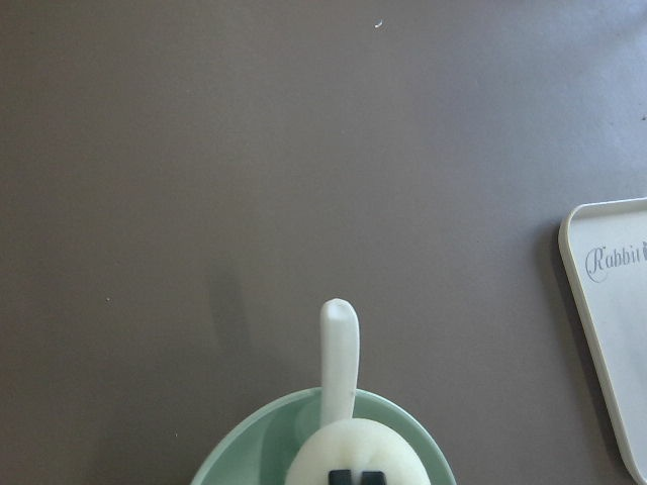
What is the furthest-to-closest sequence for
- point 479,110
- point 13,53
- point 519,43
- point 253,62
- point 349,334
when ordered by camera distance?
point 519,43
point 479,110
point 253,62
point 13,53
point 349,334

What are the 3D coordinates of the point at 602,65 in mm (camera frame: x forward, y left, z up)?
(464, -276, 179)

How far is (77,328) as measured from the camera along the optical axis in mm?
226

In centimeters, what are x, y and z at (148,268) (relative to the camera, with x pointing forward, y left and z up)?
(24.6, 9.2, -1.2)

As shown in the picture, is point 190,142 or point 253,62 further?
point 253,62

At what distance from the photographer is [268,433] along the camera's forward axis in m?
0.21

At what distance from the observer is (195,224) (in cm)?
26.1

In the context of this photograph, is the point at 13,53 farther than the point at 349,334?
Yes

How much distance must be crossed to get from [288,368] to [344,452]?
0.11 meters

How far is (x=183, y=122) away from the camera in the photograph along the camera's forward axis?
0.898ft

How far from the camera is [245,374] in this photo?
9.91 inches

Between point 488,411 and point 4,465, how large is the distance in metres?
0.27

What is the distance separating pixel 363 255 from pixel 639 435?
26.1 centimetres

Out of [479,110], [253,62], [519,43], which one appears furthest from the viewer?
[519,43]

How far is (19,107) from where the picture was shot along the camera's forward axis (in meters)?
0.24

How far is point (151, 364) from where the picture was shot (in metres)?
0.23

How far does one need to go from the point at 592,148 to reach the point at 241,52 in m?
0.32

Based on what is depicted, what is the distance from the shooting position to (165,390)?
9.23 inches

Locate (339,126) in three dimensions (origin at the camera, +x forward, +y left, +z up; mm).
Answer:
(318, -10, 80)

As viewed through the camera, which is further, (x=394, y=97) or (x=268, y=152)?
(x=394, y=97)

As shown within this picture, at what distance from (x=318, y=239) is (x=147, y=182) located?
0.10 meters

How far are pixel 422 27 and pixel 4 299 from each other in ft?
1.11

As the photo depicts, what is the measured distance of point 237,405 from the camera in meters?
0.25
